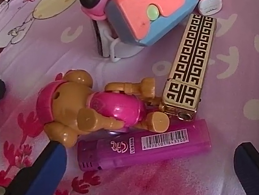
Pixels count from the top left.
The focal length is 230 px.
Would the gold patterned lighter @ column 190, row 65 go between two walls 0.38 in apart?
nope
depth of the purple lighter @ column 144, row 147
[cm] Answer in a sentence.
The depth of the purple lighter @ column 144, row 147 is 12.8 cm.
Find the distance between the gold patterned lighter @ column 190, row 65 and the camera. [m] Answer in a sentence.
The estimated depth of the gold patterned lighter @ column 190, row 65 from the camera is 0.144 m.
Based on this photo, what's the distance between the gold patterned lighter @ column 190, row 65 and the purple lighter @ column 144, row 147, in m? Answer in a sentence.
The direct distance between the gold patterned lighter @ column 190, row 65 and the purple lighter @ column 144, row 147 works out to 0.057 m.
